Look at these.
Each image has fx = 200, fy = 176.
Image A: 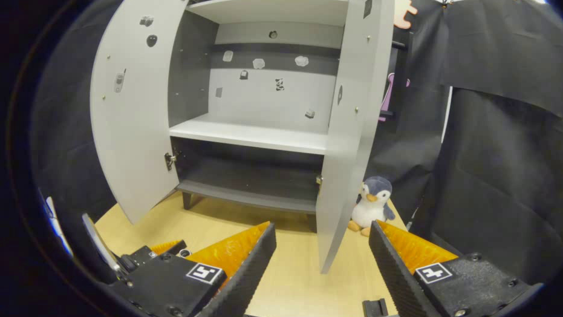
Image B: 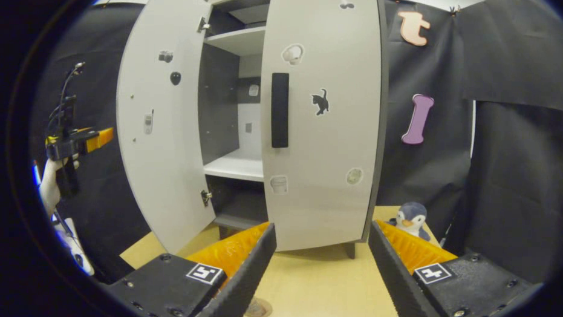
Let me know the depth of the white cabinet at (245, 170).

around 0.531 m

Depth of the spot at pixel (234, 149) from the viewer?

around 0.739 m

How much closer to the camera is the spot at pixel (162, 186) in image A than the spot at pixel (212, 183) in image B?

0.113 m

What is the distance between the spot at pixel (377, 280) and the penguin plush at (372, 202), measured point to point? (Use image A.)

around 0.277 m

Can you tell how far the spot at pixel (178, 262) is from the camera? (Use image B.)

around 0.077 m

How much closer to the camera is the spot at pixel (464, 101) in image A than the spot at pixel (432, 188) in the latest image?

0.294 m

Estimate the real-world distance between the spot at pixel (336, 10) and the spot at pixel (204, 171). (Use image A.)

around 0.755 m

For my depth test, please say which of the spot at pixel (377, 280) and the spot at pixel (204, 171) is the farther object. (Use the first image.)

the spot at pixel (204, 171)

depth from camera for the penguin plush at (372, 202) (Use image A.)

around 0.540 m

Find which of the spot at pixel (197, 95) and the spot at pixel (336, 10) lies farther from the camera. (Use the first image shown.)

the spot at pixel (197, 95)

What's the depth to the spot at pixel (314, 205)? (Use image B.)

around 0.450 m

